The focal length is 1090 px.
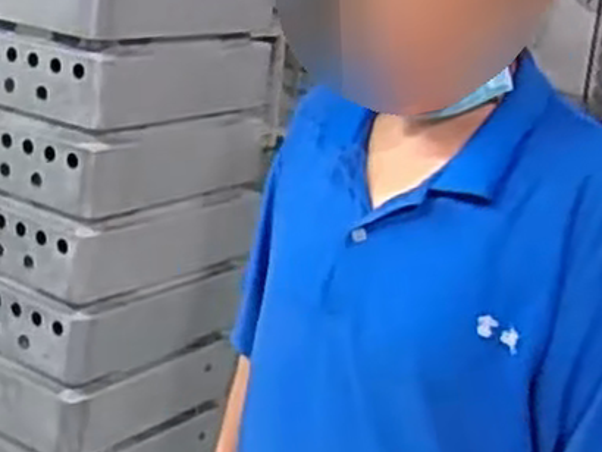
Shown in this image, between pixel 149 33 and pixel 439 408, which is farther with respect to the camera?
pixel 149 33

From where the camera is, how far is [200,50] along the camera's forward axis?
1.708m

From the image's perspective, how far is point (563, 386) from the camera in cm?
85.9

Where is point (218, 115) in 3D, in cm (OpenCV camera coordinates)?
(-13.5, -18.0, 176.7)

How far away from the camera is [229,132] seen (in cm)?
178.4

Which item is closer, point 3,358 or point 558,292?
point 558,292

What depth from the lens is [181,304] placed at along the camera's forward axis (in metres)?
1.799

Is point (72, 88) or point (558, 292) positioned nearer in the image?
point (558, 292)

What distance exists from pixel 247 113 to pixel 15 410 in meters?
0.611

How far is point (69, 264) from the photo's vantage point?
162.3 centimetres

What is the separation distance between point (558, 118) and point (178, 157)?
954mm

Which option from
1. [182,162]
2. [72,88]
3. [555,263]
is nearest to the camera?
[555,263]

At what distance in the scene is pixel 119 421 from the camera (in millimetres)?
1734

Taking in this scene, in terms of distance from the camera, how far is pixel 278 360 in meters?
1.036

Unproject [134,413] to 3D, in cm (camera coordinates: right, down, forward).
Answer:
(-26.7, 29.9, 175.9)

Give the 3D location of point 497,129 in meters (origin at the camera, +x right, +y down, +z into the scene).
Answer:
(0.155, -0.077, 0.880)

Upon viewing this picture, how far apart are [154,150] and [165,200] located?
0.089 metres

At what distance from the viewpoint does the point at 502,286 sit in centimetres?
86.6

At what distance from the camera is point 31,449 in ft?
5.657

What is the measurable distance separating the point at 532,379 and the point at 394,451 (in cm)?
13.0

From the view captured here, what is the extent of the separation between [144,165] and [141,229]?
0.348ft

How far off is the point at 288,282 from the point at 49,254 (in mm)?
739

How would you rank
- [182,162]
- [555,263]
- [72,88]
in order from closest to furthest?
[555,263] < [72,88] < [182,162]
